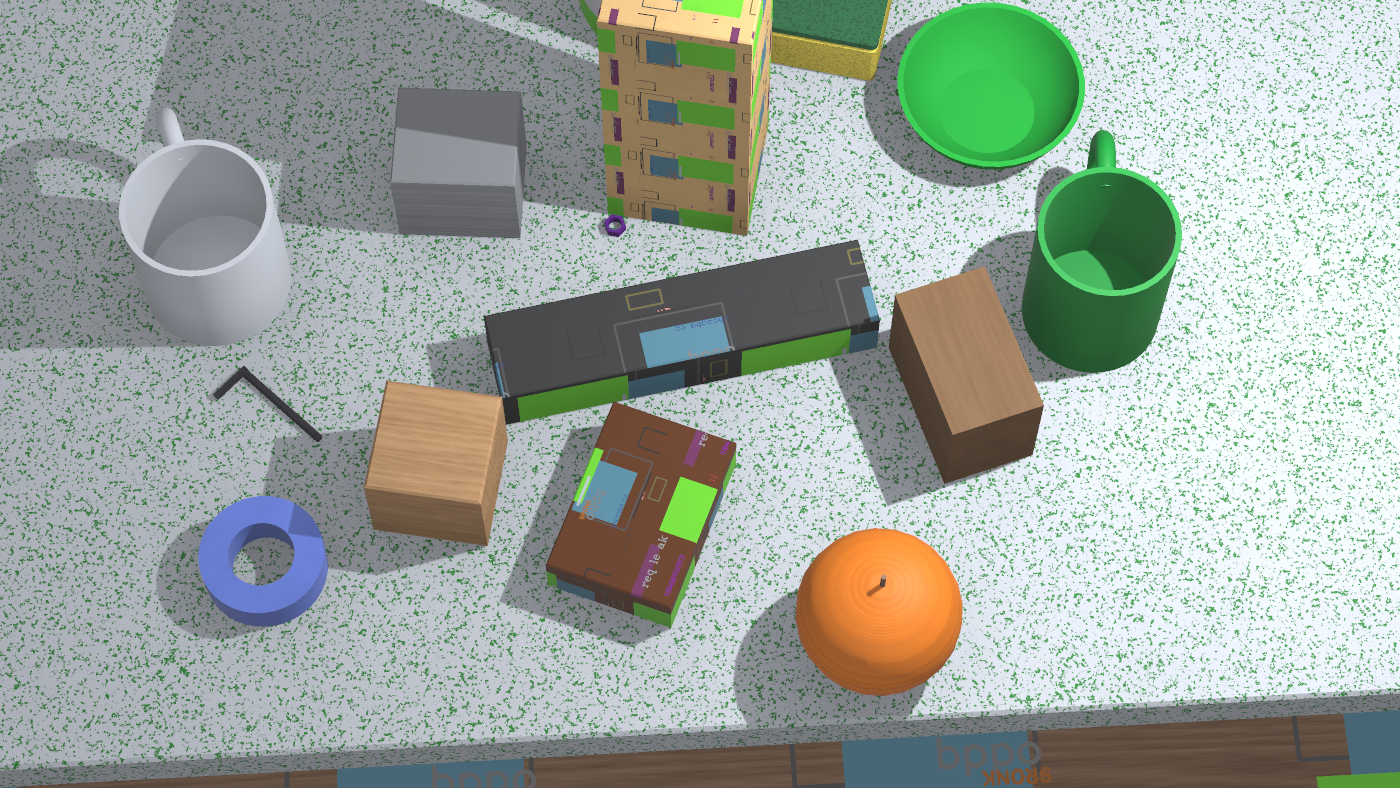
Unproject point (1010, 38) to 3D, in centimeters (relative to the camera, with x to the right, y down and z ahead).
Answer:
(15.9, -18.2, 171.8)

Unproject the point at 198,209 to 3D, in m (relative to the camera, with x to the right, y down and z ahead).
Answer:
(-0.252, -0.093, 1.682)

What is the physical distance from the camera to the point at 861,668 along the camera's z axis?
1.542 m

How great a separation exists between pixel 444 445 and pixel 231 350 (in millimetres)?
146

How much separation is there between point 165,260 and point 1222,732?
91.1 cm

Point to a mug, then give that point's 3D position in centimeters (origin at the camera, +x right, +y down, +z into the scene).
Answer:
(203, 229), at (-25.0, -8.3, 168.8)

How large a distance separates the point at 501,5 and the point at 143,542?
343 mm

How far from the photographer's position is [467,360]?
1.663 metres

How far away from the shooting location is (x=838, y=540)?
5.140 feet

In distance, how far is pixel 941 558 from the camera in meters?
1.565

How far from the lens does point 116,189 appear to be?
170.2 centimetres

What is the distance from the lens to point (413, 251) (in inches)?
66.44

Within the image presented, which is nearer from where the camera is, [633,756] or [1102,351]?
[1102,351]

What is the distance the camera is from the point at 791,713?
1589 mm

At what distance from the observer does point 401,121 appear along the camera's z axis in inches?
65.02

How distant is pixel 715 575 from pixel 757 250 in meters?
0.176
